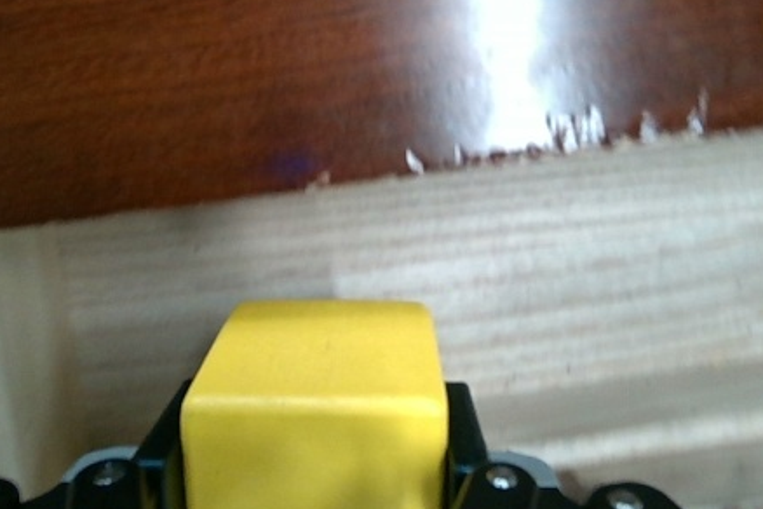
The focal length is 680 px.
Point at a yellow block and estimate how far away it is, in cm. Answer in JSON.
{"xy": [312, 422], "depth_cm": 12.4}
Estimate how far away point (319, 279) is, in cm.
23.7
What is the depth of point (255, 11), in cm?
14.7
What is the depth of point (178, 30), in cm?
14.6
